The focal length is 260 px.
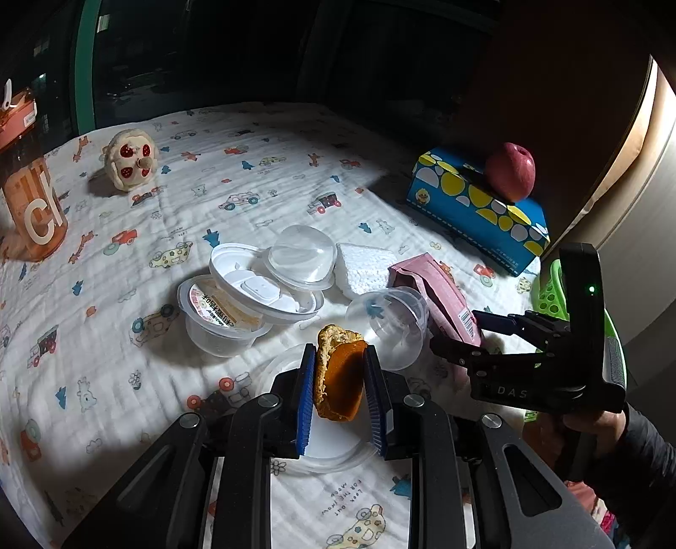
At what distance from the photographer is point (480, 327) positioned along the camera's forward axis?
239mm

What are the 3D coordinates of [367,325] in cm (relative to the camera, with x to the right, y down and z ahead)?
(2.6, 3.4, 22.7)

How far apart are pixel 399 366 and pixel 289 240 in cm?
14.1

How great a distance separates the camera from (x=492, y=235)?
1.045ft

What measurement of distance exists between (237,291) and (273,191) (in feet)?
0.695

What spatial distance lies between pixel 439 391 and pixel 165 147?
54.6 cm

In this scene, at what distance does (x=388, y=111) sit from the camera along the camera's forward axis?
0.564m

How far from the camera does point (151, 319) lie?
0.574 feet

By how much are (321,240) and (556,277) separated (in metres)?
0.333

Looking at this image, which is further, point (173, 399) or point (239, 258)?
point (239, 258)

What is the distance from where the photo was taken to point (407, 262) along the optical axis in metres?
0.254

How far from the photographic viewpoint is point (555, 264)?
0.303 meters

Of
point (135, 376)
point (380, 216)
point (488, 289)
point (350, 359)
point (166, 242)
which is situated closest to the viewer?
point (350, 359)

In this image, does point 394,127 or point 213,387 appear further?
point 394,127

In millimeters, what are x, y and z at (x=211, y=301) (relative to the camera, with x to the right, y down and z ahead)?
(-84, 9, 159)

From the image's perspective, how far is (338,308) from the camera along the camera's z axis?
0.232 metres

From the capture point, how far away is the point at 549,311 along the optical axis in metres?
0.283
